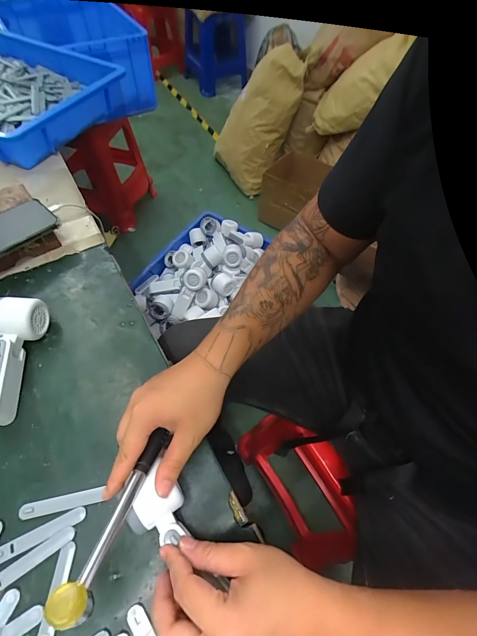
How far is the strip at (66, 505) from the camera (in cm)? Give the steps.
Edge pixels: (18, 513), (102, 494)
Physical span ≈ 9.7 cm
Span in the image = √((102 − 18)² + (513 − 494)²) = 86 px
Focal length ≈ 310 px
Distance from the camera = focal length × physical span / span in the image = 310 × 9.7 / 86 = 35.0 cm
